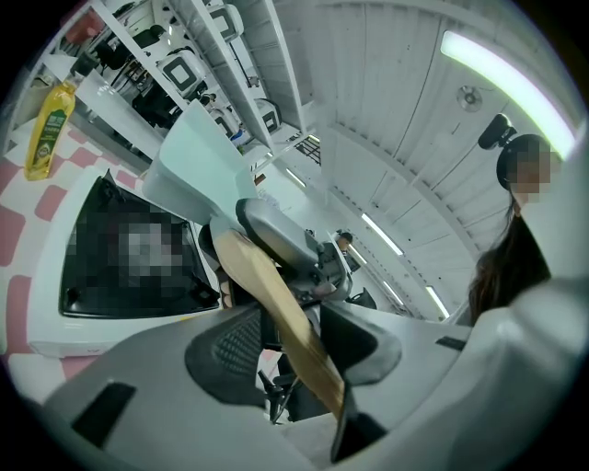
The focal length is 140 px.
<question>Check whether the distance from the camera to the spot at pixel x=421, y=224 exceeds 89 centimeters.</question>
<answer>Yes</answer>
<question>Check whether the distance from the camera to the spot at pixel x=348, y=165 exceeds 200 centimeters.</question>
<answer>Yes</answer>
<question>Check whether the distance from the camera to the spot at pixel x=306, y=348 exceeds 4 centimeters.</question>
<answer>Yes</answer>
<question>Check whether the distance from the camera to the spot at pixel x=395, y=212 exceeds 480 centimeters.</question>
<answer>No</answer>
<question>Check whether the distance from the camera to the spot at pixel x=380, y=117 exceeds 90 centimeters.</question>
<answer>Yes</answer>
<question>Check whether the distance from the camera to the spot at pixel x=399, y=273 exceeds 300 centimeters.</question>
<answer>Yes</answer>
